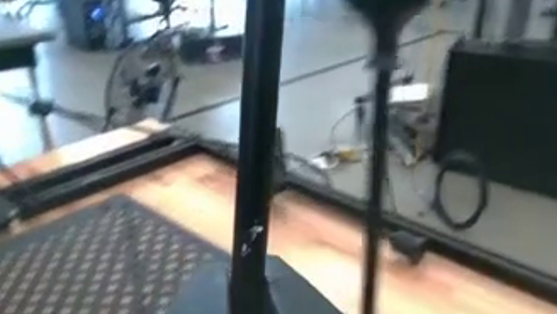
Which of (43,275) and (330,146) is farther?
(330,146)

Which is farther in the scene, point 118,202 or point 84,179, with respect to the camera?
point 84,179

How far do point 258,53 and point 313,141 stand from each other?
9.669 ft

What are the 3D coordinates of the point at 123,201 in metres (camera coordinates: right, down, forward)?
(-0.121, 0.034, 0.412)

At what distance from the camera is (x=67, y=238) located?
1.184 feet

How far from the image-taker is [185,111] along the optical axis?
138.13 inches

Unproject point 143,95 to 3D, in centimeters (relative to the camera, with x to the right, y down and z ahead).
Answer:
(-70.9, -31.9, 282.1)

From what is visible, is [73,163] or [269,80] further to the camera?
[73,163]

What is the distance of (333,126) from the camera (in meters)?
3.199

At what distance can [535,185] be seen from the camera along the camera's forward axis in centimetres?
245.4

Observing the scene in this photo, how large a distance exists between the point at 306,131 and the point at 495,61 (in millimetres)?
1051

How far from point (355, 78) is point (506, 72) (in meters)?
1.680

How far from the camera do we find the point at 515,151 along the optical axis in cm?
246.2

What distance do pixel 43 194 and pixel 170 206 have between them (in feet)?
0.558

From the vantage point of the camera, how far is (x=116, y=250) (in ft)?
1.140

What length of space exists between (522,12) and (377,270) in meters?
2.688

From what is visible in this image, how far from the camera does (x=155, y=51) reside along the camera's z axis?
3.121 metres

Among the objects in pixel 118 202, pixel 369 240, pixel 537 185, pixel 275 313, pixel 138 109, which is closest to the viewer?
pixel 275 313

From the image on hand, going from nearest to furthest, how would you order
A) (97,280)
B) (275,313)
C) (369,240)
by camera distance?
(275,313) < (369,240) < (97,280)

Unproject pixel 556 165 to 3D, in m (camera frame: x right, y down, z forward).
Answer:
(1.069, 0.040, 2.382)

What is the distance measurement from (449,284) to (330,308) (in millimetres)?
512

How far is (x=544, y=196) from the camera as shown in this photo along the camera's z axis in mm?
2445

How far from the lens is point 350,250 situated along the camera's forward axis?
0.608 metres
